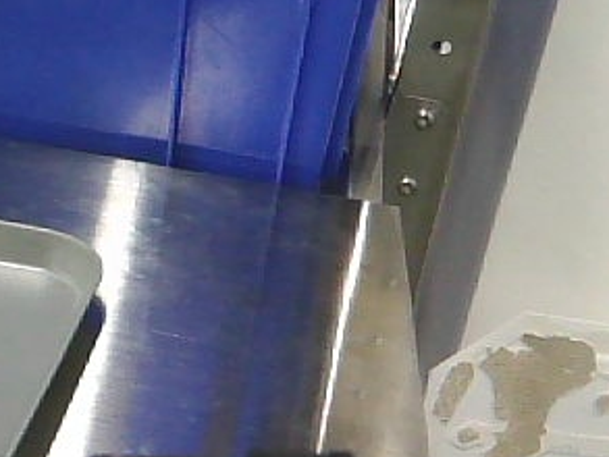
Is the point at <188, 88> farther from the camera than the point at <472, 366>, or is it the other way around?
=> the point at <472, 366>
What is the distance between the camera and the point at <144, 323> (mm)? Roughly is fine. Don't use digits.
=> four hundred twelve millimetres
Which is further into the scene, the point at <159, 383> or the point at <225, 219>?
=> the point at <225, 219>
How far is the point at <269, 52> located from the point at <267, 385> (mm)? Roughly is fine. Don't use digits.
=> two hundred twenty-one millimetres
Which one is closer up, the point at <269, 52> or the point at <267, 385>?
=> the point at <267, 385>
So how far is the point at <144, 323> from the point at <159, 383> (mm)? Roughly is fine. Don't use digits.
=> forty-three millimetres
